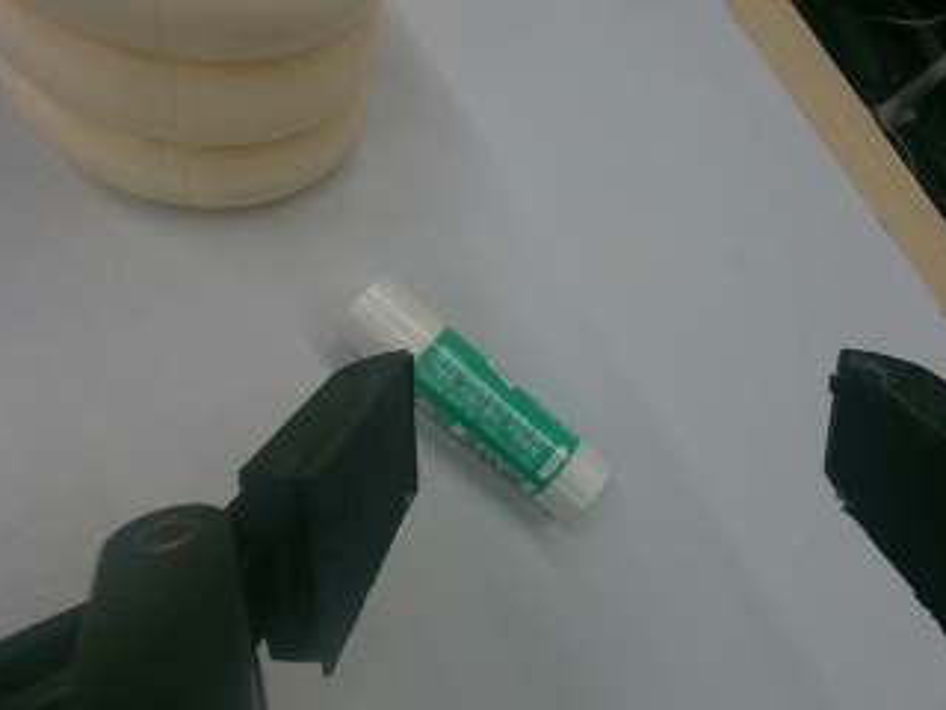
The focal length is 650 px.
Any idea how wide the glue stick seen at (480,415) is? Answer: Roughly 0.9 inches.
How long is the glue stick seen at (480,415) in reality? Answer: I'd put the glue stick seen at (480,415) at 3.8 inches.
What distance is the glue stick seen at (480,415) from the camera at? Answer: Around 7.8 inches.
